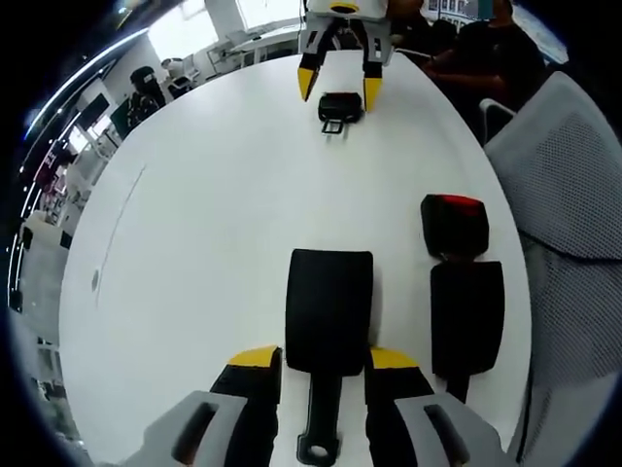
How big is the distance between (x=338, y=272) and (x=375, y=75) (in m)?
0.23

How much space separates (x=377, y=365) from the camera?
76mm

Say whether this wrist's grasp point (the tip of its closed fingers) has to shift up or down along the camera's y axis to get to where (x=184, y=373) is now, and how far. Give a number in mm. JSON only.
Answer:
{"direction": "down", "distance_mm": 53}

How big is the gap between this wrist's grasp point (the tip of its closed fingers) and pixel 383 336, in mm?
40

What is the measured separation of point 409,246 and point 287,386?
0.14 m

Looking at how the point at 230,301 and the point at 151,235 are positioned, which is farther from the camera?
the point at 151,235

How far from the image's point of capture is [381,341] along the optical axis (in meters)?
0.12

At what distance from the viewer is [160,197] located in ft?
0.70

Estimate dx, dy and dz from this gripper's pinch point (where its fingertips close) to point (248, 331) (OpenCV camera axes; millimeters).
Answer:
(-56, 4, 22)

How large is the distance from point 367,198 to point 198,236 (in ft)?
0.53

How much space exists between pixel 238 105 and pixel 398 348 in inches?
15.79

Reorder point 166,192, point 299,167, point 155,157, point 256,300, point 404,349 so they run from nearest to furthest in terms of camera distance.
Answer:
point 404,349, point 256,300, point 299,167, point 166,192, point 155,157

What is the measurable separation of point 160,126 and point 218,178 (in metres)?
0.40

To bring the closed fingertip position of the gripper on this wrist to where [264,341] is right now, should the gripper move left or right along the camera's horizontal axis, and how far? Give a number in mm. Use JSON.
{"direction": "left", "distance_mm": 43}

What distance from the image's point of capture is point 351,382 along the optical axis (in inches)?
4.54

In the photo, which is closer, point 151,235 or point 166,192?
point 151,235

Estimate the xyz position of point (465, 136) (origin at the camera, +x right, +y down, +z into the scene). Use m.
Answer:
(0.185, -0.140, 0.185)

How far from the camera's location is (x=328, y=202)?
169 millimetres

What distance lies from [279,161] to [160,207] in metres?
0.17

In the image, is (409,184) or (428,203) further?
(409,184)

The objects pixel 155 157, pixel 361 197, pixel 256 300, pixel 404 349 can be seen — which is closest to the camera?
pixel 404 349

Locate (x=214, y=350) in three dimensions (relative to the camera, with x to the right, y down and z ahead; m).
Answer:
(-0.084, 0.083, 0.135)

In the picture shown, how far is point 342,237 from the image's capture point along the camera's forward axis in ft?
0.51

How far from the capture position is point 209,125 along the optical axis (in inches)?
10.48

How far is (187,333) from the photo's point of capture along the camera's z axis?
14.2 cm

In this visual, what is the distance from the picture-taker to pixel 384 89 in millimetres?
241

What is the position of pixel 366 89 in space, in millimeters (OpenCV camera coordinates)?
(56, -188, 187)
